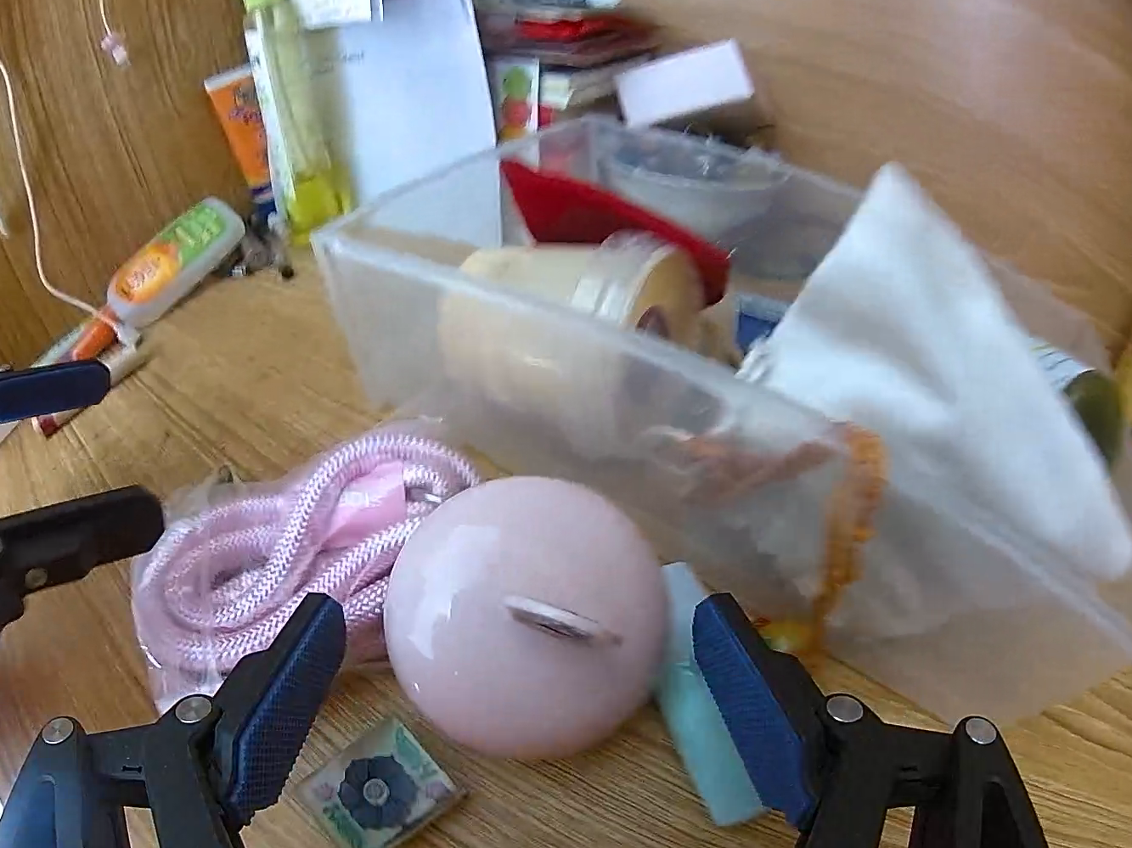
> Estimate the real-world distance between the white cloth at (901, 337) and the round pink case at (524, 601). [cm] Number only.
8
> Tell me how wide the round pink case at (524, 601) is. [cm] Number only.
6
